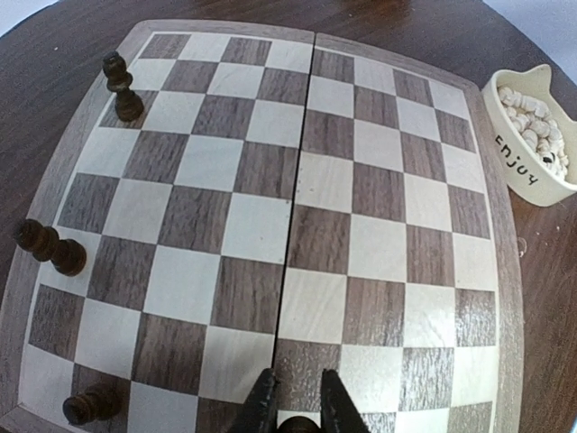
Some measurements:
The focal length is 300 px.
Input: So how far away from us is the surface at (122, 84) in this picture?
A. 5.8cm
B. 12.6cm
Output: B. 12.6cm
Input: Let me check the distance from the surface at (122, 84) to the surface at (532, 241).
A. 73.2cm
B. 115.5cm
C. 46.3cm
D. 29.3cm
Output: D. 29.3cm
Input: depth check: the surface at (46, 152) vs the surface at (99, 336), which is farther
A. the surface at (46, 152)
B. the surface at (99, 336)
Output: A. the surface at (46, 152)
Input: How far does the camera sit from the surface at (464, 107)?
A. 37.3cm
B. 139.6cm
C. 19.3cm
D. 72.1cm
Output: C. 19.3cm
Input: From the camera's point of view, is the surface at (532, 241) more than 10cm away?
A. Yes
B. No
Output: A. Yes
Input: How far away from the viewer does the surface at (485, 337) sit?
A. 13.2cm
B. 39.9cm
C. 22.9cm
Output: A. 13.2cm
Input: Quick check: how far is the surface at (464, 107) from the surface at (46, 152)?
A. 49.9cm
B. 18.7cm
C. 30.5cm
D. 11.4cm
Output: C. 30.5cm
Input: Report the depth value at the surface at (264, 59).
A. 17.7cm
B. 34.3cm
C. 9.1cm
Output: A. 17.7cm
